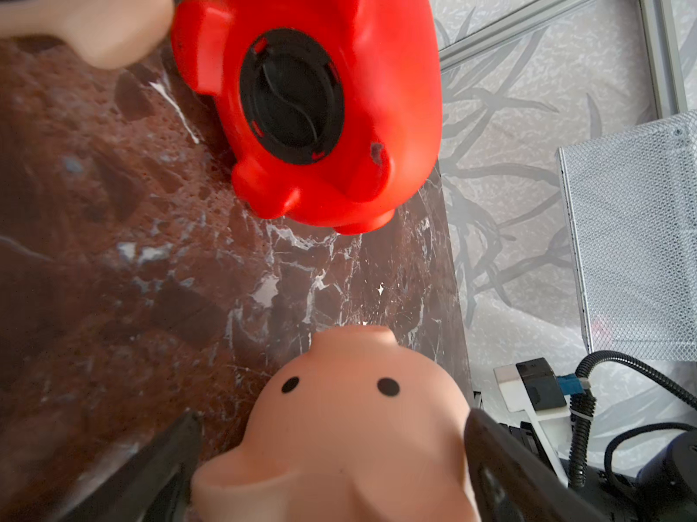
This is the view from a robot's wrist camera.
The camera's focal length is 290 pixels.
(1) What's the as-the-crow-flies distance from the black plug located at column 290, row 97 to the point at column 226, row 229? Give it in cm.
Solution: It comes to 6.7cm.
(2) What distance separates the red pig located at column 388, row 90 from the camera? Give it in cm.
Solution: Depth: 10.2cm.
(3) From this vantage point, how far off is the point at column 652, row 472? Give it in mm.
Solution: Depth: 236mm.
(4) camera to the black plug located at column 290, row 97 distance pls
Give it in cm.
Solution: Somewhere near 11.0cm.
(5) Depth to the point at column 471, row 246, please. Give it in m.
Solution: 0.709m from the camera.
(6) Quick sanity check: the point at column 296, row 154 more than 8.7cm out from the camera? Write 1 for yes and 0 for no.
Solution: 1
